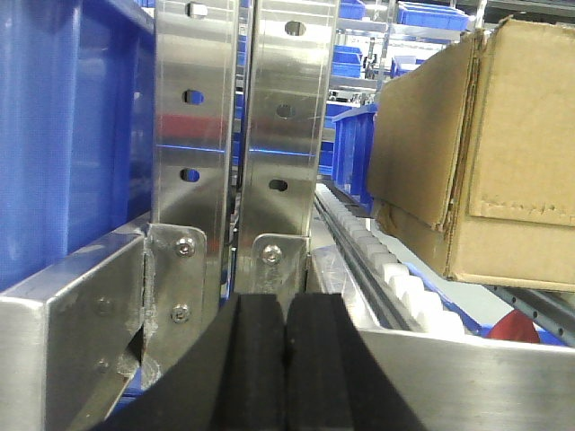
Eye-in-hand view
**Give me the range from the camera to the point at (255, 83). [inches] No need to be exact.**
10 inches

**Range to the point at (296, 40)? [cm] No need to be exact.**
25 centimetres

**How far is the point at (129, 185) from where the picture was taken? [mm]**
326 millimetres

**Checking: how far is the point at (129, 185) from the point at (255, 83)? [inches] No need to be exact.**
5 inches

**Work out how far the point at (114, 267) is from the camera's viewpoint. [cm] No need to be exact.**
25 centimetres

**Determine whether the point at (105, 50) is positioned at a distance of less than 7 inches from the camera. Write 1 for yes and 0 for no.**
0

